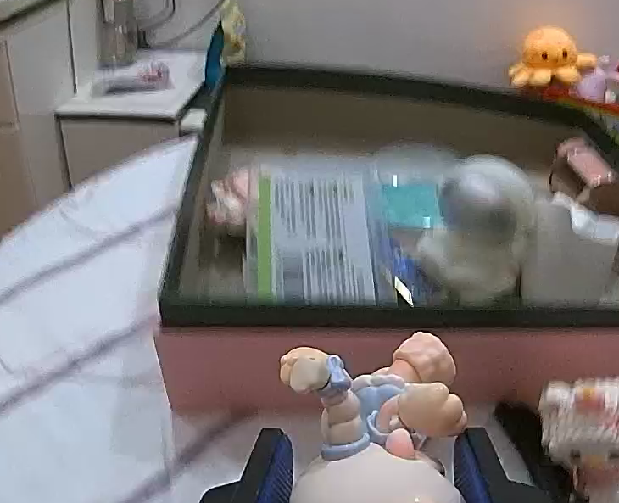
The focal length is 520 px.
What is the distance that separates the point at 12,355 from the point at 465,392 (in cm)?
19.8

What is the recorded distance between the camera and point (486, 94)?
0.364 m

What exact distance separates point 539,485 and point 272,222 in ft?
0.497

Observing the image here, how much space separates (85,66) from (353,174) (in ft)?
3.835

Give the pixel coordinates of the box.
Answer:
(465, 353)

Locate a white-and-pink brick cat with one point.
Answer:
(597,416)

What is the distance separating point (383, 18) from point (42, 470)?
1301mm

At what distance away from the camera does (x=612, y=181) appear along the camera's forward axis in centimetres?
29.8

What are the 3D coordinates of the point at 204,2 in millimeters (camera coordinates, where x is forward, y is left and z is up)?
(1244, 285, 652)

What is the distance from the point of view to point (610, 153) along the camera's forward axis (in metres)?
0.331

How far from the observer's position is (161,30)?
129.4cm

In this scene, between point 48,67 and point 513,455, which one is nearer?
point 513,455

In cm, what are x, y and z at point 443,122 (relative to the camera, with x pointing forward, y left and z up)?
(37.2, -9.7, 9.7)

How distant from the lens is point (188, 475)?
17.3cm

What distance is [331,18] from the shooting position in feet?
4.119

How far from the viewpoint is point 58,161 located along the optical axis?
112.0cm

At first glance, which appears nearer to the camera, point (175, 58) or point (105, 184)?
point (105, 184)

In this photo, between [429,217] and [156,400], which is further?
[429,217]

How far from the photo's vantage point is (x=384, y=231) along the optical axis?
0.218 metres
